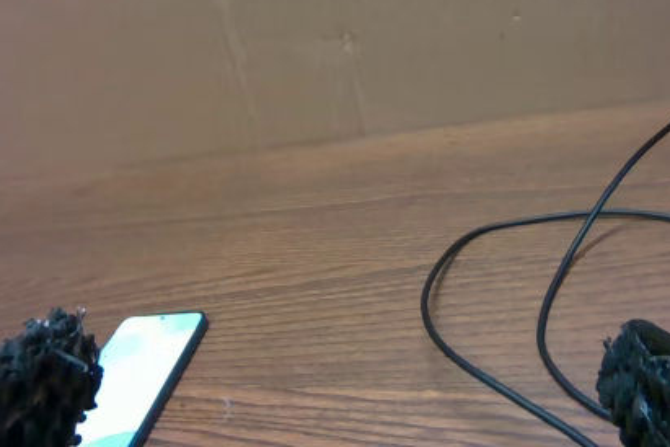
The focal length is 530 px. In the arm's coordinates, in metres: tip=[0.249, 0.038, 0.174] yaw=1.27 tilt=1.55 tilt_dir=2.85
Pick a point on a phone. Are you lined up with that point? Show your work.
Phone: at (149, 349)
Where the gripper would land if lowered vertically: below the picture
Offset right in the picture ~ -0.198 m
Offset up in the picture ~ 0.207 m
Picture right, in the arm's axes = (cos(yaw), sin(yaw)) = (cos(1.27), sin(1.27)) = (0.296, 0.955)
Picture up, in the arm's axes = (-sin(yaw), cos(yaw)) = (-0.955, 0.296)
Move = offset right * picture right + offset up * picture up = -0.198 * (0.296, 0.955) + 0.207 * (-0.955, 0.296) = (-0.256, -0.128) m
Target = tip + move = (0.249, 0.038) + (-0.256, -0.128) = (-0.007, -0.090) m
Distance to move = sqrt((-0.256)**2 + (-0.128)**2) = 0.286 m
Lined up (within 0.02 m)? 0.286 >= 0.02, so no
